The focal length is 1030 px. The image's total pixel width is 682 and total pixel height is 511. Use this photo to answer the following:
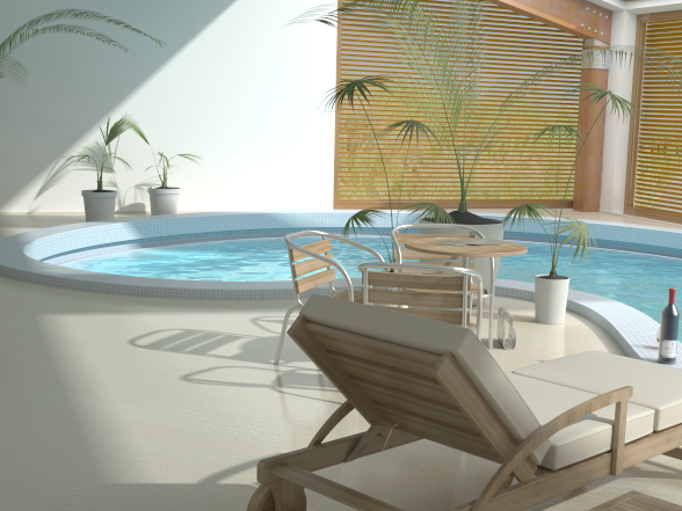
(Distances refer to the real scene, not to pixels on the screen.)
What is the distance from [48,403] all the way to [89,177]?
8.75m

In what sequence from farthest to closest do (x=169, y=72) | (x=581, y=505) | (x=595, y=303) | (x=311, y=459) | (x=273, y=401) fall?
(x=169, y=72), (x=595, y=303), (x=273, y=401), (x=581, y=505), (x=311, y=459)

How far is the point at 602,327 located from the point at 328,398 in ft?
8.73

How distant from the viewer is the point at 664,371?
4.13 meters

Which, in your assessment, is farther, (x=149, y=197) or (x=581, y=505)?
(x=149, y=197)

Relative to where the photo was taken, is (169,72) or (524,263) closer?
(524,263)

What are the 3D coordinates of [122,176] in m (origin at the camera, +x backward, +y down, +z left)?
(-13.62, -1.01, 2.81)

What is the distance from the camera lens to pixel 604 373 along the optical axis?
161 inches

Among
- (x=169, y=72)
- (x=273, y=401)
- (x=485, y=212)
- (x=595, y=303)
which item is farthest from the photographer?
(x=485, y=212)

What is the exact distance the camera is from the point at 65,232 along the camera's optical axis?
36.0ft

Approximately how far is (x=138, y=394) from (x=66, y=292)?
2964mm

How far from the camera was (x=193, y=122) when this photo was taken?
45.4 ft

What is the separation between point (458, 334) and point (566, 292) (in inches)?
177

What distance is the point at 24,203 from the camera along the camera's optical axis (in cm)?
1327

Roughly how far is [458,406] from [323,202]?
11.7 metres

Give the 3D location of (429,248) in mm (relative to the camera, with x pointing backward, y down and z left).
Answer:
(-5631, -38, -488)

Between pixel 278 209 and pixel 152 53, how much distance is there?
8.65 ft

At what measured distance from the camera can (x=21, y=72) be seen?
42.8 feet

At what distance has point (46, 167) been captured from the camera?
13296 millimetres

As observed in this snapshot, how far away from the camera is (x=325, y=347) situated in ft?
11.1

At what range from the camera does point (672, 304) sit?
5741mm

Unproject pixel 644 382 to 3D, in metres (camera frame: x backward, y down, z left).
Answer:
(-3.94, 0.50, -1.19)

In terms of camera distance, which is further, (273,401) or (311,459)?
(273,401)
